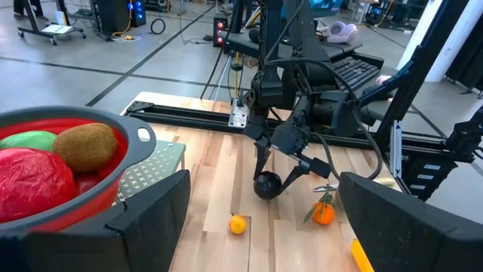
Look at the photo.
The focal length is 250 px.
**The dark plum width in cm?**
about 6 cm

**How far is the dark plum from where the picture was taken in cm?**
about 49 cm

